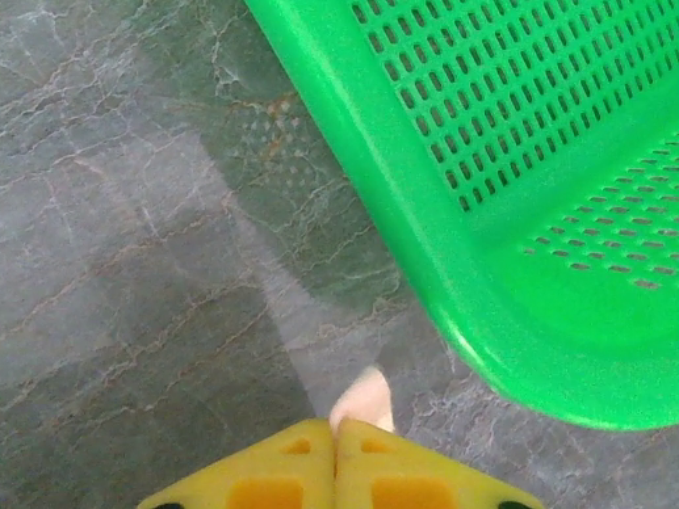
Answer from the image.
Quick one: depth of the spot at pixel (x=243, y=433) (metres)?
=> 0.185 m
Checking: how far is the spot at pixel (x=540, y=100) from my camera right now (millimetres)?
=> 203 mm
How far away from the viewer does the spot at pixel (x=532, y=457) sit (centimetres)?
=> 21.9 cm
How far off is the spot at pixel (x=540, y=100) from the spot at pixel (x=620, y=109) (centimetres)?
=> 4.0 cm
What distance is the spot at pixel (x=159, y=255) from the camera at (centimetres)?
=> 17.4 cm
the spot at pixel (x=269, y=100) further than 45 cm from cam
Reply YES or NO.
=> NO
